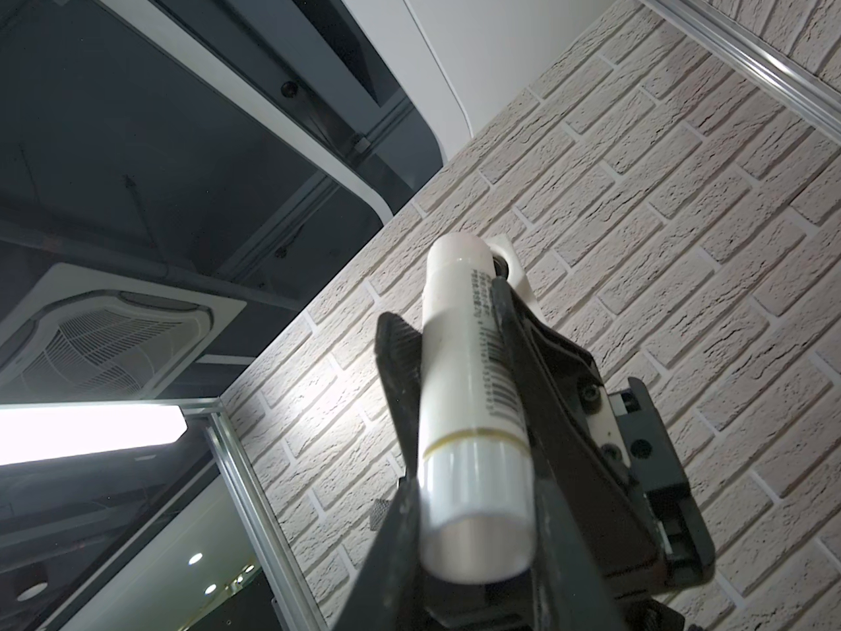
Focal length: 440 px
* **fingertip-to-glue stick at (472, 430) distance:** 21 millimetres
